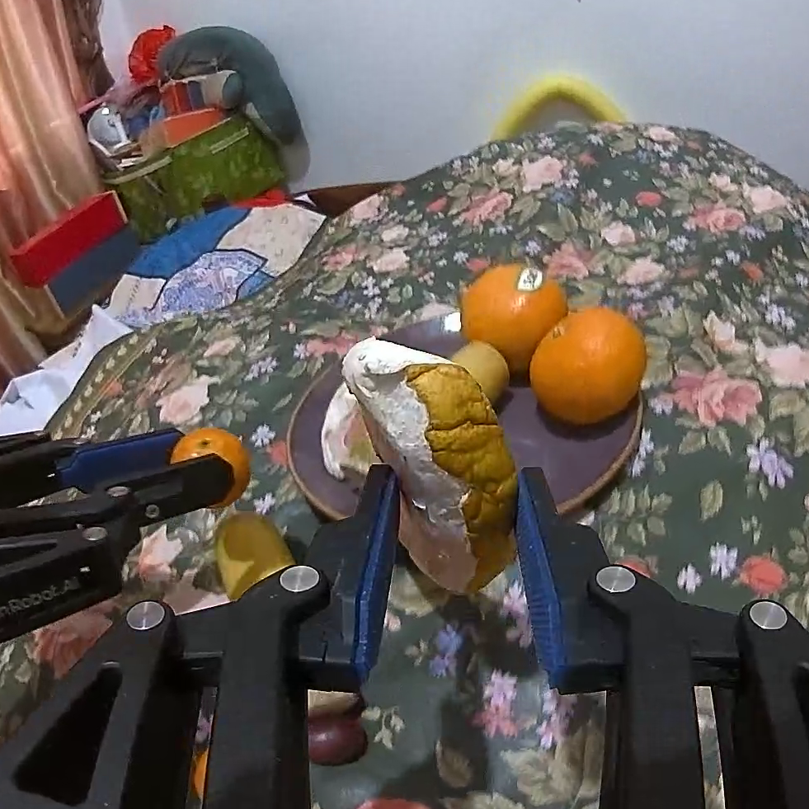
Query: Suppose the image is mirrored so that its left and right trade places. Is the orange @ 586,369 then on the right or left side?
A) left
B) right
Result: A
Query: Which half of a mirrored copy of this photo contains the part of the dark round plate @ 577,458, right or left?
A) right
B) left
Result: B
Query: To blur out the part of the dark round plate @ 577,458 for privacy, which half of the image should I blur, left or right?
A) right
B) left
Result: A
